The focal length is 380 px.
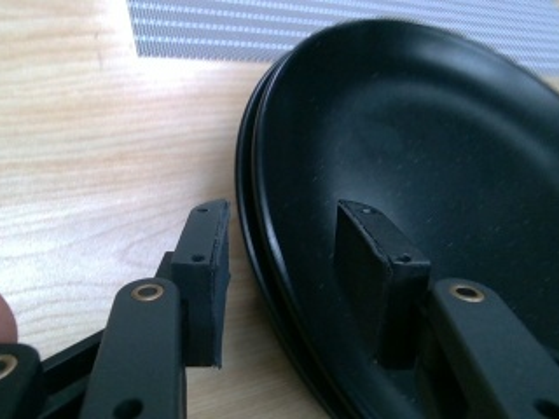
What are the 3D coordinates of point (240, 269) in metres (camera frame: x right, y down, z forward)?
(-0.016, 0.024, 0.151)

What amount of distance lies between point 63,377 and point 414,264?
65mm

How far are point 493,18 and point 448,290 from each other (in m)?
0.376

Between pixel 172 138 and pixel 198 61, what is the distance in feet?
0.175

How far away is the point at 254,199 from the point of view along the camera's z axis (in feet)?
0.344

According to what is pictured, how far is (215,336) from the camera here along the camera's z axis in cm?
7.5

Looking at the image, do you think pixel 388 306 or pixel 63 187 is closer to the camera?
pixel 388 306

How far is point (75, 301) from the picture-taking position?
0.406 ft

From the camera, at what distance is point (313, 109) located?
16.6 centimetres

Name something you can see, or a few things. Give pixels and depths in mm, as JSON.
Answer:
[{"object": "black plates", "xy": [446, 149], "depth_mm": 203}]

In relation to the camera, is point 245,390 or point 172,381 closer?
point 172,381

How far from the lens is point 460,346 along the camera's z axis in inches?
2.30

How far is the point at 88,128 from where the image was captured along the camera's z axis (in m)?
0.155

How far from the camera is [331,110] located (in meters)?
0.174

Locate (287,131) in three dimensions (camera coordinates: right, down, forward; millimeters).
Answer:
(3, -30, 146)

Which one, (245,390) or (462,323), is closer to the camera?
(462,323)

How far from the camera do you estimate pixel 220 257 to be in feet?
0.272

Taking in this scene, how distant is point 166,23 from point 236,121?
0.071 m
